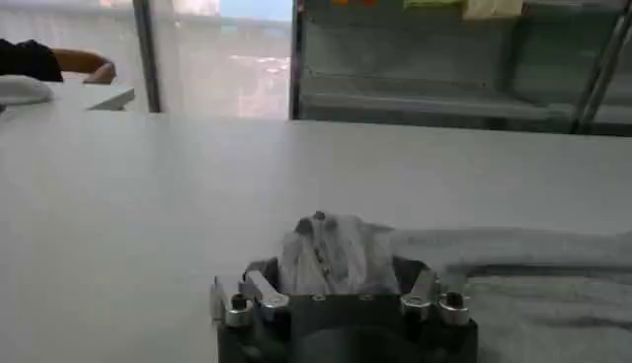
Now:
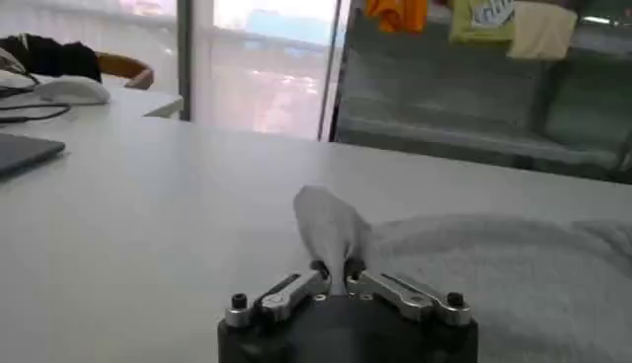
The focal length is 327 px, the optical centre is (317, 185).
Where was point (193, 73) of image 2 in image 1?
[157, 63]
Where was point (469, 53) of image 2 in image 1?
[432, 18]
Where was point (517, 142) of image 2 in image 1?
[483, 104]
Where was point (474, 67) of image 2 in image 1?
[438, 32]
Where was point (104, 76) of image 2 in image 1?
[63, 73]
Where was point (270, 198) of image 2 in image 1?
[198, 177]
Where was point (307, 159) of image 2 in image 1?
[248, 137]
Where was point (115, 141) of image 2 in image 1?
[51, 137]
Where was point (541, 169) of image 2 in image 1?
[511, 128]
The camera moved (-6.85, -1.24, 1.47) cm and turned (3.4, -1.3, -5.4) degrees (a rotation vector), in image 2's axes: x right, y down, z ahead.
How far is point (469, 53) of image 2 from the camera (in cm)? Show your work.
Same point in image 1: (432, 18)
Lens distortion: small
Without the rotation = (432, 18) rotated by (-3.4, 1.3, 5.4) degrees = (451, 52)
Disparity in x = 451 - 469 = -18 px
Pixels from centre = 451 - 317 = 134 px
Depth = (focal length × move right - pixels from centre × move ahead) / disparity = (327 × (-6.85) - 134 × 1.47) / (-18) = (-2239.95 - 196.98) / (-18) = -2436.93 / (-18) = 135.4 cm
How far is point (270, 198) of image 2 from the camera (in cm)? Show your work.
Same point in image 1: (198, 177)
Lens distortion: small
Without the rotation = (198, 177) rotated by (-3.4, 1.3, 5.4) degrees = (207, 186)
Disparity in x = 207 - 270 = -63 px
Pixels from centre = 207 - 317 = -110 px
Depth = (focal length × move right - pixels from centre × move ahead) / disparity = (327 × (-6.85) - (-110) × 1.47) / (-63) = (-2239.95 - (-161.7)) / (-63) = -2078.25 / (-63) = 33.0 cm
